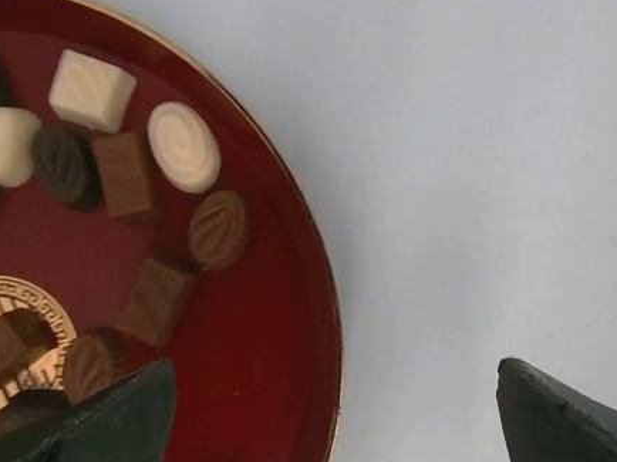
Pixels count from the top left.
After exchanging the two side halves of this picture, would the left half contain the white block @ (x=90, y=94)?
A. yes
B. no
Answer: B
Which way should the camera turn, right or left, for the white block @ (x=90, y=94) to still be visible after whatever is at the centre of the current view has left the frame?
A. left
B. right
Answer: A
